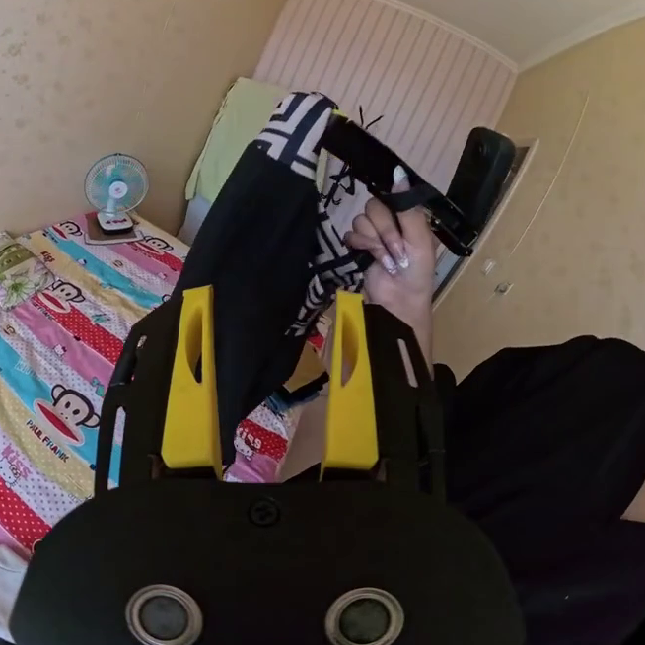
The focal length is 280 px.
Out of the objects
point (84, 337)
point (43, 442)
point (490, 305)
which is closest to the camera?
point (43, 442)

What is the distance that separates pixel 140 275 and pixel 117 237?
0.36 meters

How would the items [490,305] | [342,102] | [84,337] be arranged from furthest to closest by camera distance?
[342,102]
[490,305]
[84,337]

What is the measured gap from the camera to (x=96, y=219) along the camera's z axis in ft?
3.90

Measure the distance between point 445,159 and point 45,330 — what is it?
107.71 inches

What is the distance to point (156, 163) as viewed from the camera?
58.88 inches

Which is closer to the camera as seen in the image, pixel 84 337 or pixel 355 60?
pixel 84 337

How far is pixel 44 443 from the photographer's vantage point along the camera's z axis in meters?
0.46

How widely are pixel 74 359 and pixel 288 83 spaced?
8.102 ft

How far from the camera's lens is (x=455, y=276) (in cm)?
179.2

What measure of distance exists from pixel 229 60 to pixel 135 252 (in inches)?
66.41

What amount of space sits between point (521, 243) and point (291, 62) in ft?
7.23

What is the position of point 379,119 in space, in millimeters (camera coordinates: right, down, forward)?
(515, -1585, 1857)

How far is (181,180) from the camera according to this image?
1877mm

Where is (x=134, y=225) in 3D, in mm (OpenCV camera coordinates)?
(-1094, -563, 1327)

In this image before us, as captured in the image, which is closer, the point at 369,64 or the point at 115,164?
the point at 115,164

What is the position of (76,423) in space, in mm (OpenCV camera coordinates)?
(-677, 312, 562)

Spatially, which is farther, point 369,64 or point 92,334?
point 369,64

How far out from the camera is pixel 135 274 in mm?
1089

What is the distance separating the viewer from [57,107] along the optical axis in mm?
607

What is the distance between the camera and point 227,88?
164.8 cm

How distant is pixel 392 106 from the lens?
1784mm

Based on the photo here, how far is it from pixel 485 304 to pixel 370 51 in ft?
6.86
